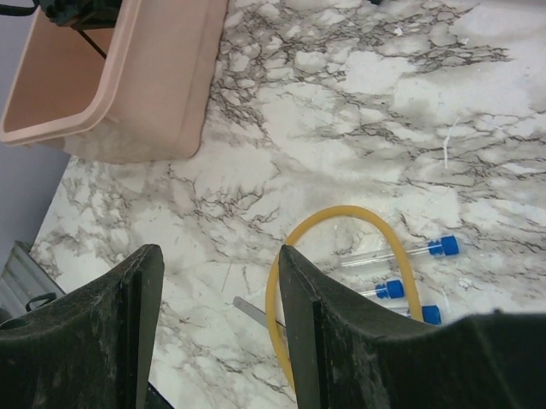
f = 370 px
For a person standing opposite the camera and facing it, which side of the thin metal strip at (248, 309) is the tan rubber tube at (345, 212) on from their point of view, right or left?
left
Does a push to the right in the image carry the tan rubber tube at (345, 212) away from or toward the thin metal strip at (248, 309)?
away from
